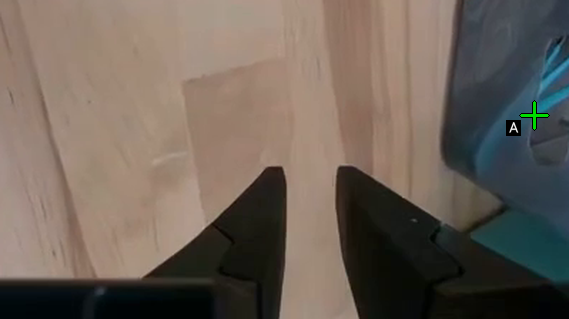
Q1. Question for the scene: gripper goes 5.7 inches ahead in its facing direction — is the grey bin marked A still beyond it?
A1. No.

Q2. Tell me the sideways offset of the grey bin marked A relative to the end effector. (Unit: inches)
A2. right by 4.2

